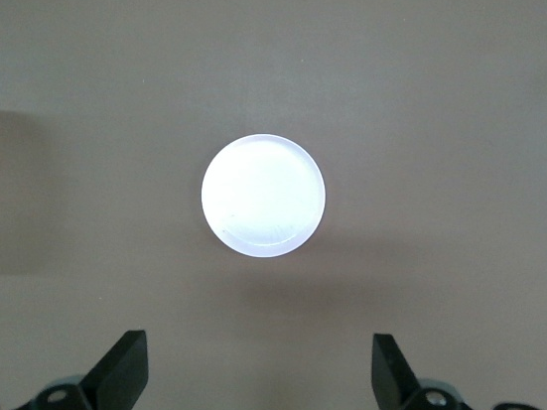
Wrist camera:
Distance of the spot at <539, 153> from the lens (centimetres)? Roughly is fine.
56 cm.
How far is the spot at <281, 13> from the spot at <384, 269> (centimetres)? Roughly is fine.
41 cm.
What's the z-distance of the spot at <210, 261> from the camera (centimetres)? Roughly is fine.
61 cm.
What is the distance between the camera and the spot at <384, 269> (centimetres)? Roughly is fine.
59 cm.
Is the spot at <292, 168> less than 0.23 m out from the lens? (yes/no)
No.
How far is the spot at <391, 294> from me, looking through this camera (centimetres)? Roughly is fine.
60 cm.
